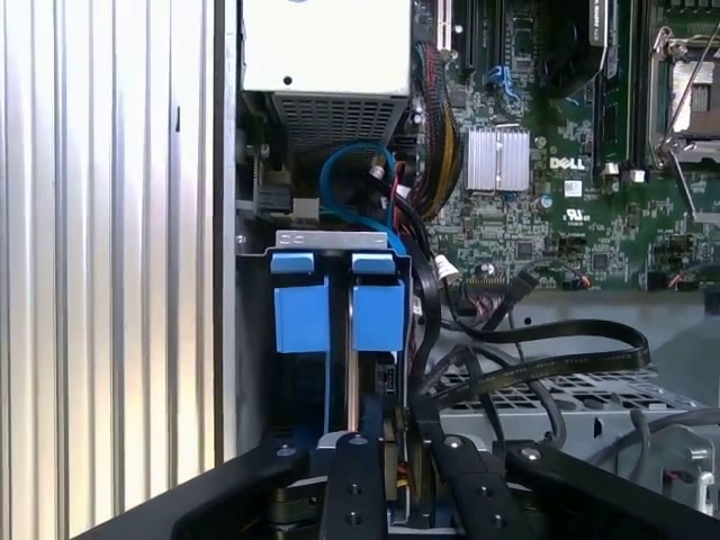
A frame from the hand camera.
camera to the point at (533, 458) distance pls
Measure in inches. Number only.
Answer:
4
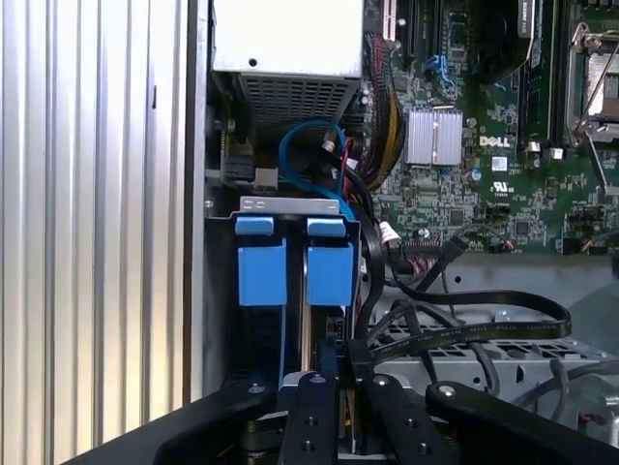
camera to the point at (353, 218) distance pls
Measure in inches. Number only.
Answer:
8
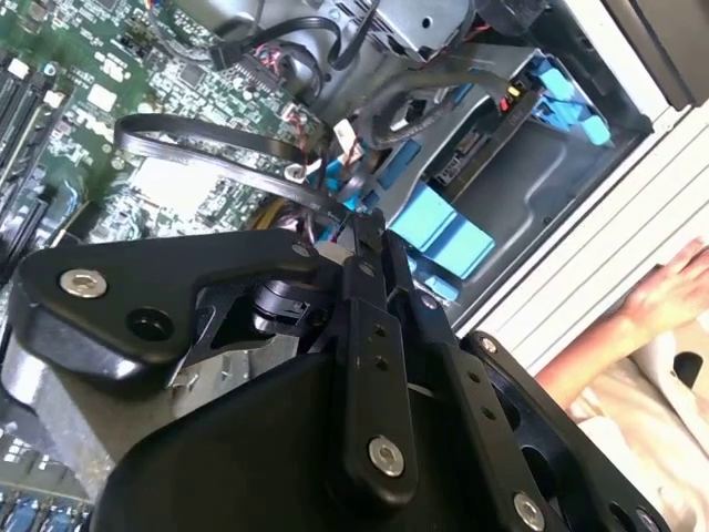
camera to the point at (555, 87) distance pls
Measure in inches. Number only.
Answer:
7
